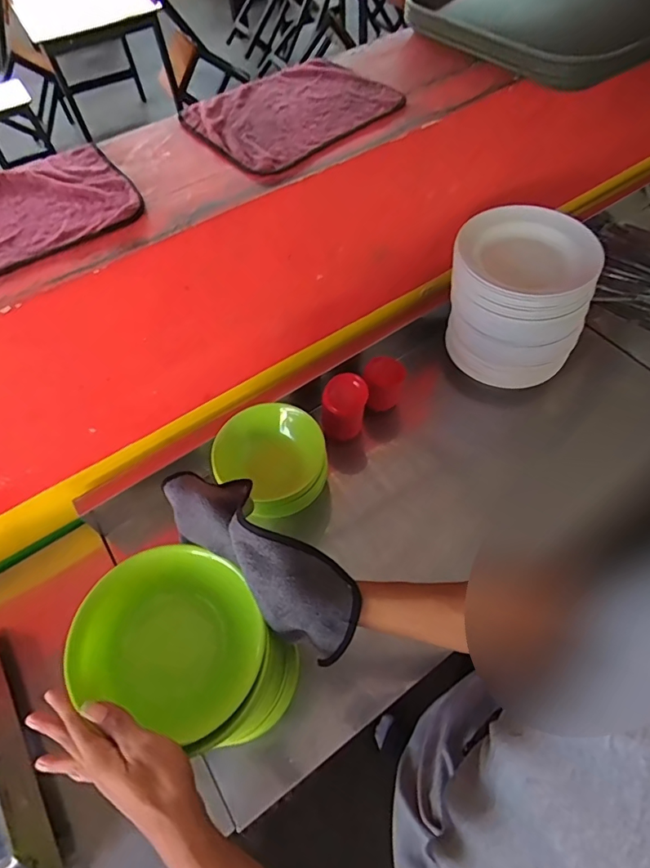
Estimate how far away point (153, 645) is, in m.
0.445
